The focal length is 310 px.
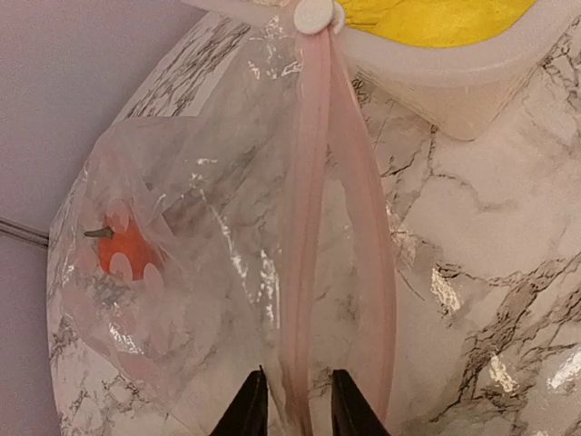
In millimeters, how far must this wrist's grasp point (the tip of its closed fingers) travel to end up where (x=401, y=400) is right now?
81

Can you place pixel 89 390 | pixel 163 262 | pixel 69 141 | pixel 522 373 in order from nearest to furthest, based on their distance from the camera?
1. pixel 522 373
2. pixel 163 262
3. pixel 89 390
4. pixel 69 141

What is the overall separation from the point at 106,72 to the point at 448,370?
0.676 m

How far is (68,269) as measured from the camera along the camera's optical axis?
43.7 cm

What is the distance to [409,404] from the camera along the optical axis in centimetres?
13.4

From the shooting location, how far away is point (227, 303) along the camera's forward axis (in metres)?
0.219

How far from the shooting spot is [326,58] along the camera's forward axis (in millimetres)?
90

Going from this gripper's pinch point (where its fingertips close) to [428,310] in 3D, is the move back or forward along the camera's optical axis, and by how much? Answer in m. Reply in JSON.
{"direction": "forward", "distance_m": 0.054}

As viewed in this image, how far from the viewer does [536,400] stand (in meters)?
0.101

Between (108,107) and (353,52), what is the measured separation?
627 mm

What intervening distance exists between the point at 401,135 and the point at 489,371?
0.487 feet

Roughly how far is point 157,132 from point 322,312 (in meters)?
0.322

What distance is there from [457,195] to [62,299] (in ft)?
1.948

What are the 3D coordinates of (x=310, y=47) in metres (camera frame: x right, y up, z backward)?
(0.005, 0.058, -0.090)

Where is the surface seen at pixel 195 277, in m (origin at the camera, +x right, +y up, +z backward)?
(-0.084, -0.045, -0.246)

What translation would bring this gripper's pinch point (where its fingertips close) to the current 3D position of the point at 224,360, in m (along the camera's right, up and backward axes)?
(-0.053, -0.046, -0.112)

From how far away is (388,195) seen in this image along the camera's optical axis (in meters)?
0.179

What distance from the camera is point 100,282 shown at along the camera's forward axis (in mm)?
345

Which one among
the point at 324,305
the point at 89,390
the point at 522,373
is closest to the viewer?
the point at 522,373

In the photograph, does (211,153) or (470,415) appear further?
(211,153)

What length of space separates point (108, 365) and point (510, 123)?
1.450ft

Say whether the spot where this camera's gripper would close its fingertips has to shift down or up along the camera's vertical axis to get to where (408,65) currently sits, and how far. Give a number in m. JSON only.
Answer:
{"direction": "up", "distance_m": 0.097}

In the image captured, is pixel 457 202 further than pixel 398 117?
No

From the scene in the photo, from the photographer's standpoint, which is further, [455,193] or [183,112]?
[183,112]

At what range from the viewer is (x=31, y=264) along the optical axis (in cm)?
57.1

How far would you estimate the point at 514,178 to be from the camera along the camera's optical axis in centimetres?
14.0

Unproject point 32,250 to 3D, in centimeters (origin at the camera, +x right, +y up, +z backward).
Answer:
(-69.4, -6.9, -59.8)
